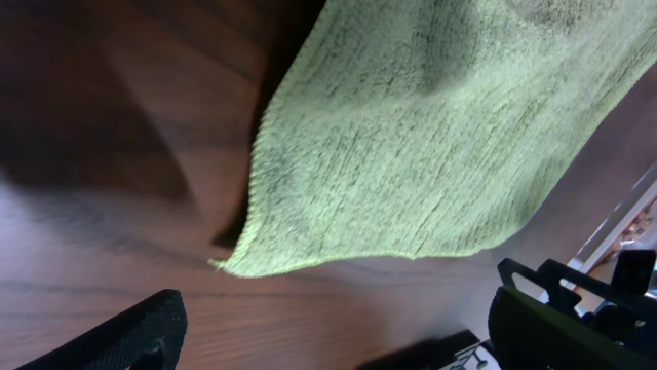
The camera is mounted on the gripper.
> In this picture, how far from the camera is point x=409, y=142, in millimeters?
about 166mm
> In this picture, how far from the camera is point x=27, y=244, in millimeters?
about 95mm
> In this picture, how far from the camera is point x=487, y=125, in millimeters?
about 200mm
> In this picture, how far from the camera is point x=252, y=102, in millimeters?
about 110mm
> In this picture, how far from the camera is point x=61, y=97, in millimeters?
about 81mm
> In this picture, how far from the camera is point x=250, y=100, in millimeters?
about 109mm
> Please tell me the depth of point x=318, y=272 as seen from the camera. In millimeters, please.
about 189mm
